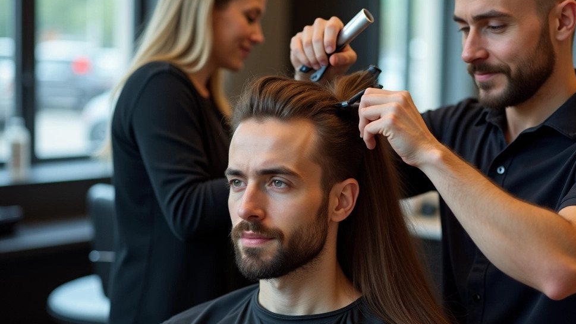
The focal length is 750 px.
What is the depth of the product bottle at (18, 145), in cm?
396.5
